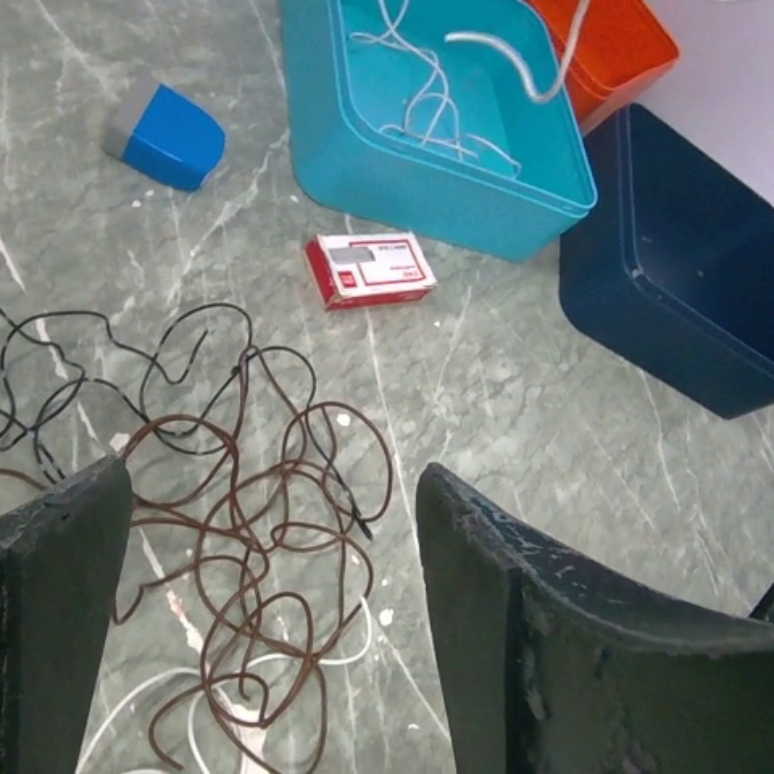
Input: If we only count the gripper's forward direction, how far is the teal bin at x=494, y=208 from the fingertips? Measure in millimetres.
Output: 263
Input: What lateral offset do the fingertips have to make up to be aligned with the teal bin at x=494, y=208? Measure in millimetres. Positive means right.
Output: 118
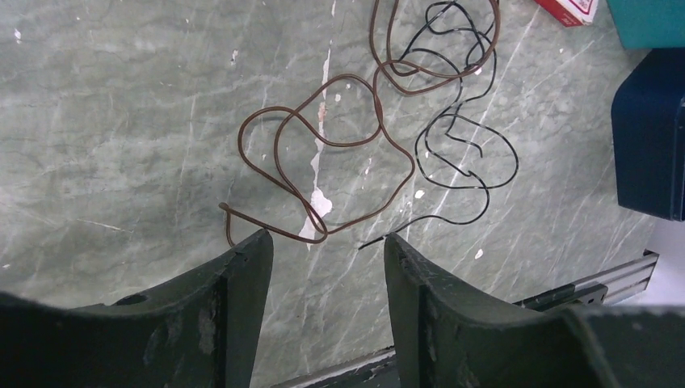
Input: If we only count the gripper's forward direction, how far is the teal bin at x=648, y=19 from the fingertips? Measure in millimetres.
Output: 216
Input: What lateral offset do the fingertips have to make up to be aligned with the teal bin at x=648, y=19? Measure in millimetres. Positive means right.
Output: 258
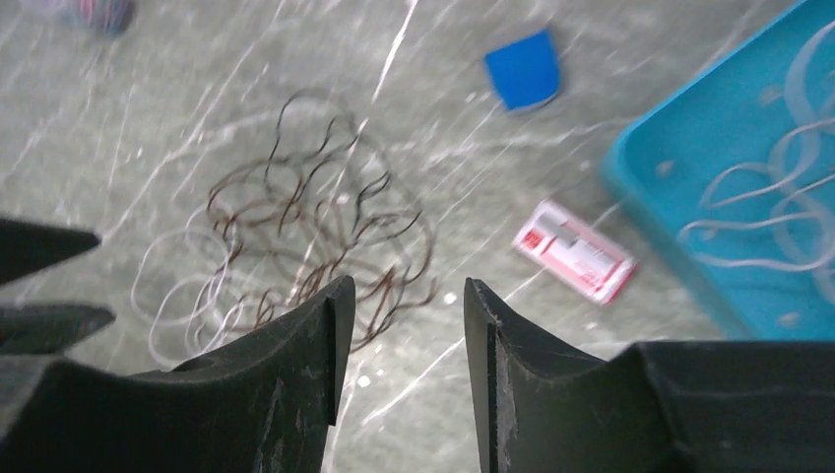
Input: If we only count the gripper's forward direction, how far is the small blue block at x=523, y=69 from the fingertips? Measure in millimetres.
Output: 180
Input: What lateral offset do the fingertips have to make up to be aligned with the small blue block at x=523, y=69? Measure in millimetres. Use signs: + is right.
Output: 69
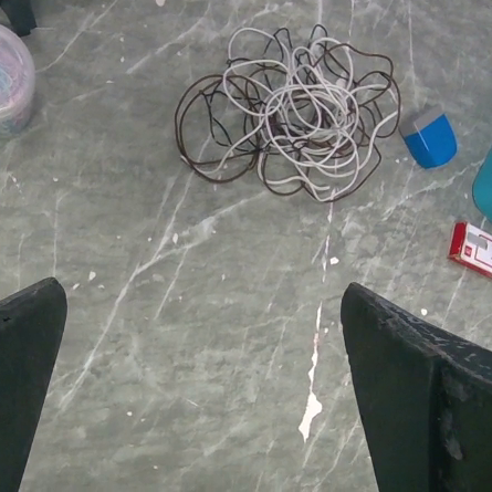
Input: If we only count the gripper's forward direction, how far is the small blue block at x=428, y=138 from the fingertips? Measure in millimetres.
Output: 266
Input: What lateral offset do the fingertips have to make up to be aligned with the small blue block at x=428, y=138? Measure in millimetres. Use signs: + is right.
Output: 197
